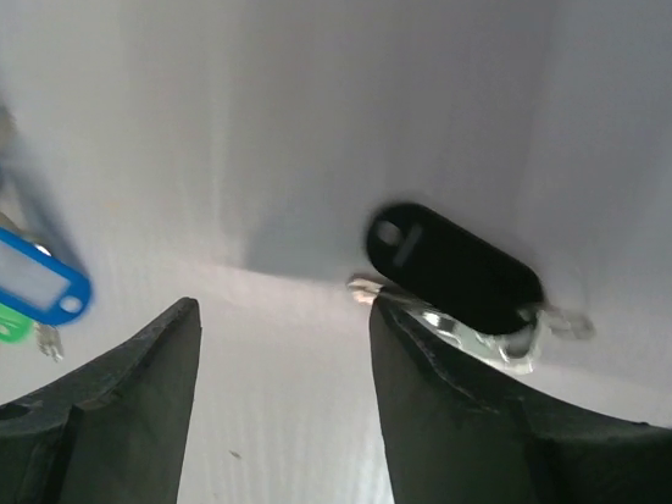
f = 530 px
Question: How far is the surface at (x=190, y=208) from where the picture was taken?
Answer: 15.6 centimetres

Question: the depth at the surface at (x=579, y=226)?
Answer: 12.8 centimetres

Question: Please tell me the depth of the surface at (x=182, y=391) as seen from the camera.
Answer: 12.0 centimetres

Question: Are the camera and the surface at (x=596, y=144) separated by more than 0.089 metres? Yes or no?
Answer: yes

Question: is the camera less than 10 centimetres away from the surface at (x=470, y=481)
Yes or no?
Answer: yes

